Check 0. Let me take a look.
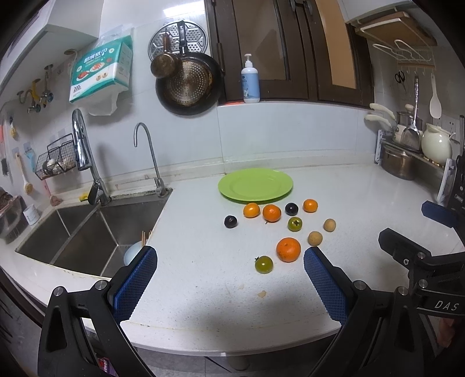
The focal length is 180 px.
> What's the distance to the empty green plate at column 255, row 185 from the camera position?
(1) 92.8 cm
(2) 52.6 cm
(2)
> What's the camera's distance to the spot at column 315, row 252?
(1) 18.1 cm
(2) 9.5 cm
(2)
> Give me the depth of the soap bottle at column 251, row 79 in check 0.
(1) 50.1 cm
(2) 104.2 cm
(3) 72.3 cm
(1)
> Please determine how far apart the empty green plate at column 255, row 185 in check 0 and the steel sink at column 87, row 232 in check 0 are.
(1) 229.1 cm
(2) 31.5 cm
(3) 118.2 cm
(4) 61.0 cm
(4)
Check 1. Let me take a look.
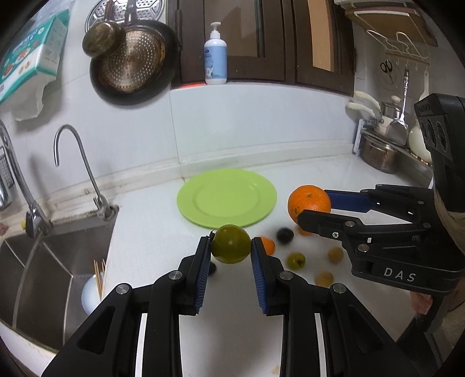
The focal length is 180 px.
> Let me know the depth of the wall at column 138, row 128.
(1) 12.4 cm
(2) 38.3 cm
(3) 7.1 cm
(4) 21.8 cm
(2)
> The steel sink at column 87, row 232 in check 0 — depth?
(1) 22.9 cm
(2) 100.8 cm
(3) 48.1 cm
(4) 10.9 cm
(3)
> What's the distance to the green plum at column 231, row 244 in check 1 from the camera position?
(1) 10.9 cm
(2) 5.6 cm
(1)
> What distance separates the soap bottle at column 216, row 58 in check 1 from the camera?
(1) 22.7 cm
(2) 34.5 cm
(2)
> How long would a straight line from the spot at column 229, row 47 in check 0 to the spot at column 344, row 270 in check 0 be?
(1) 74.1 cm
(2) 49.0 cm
(1)
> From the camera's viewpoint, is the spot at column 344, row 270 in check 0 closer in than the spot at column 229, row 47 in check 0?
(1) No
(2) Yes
(2)
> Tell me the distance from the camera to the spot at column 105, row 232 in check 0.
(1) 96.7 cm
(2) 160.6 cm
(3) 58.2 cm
(3)
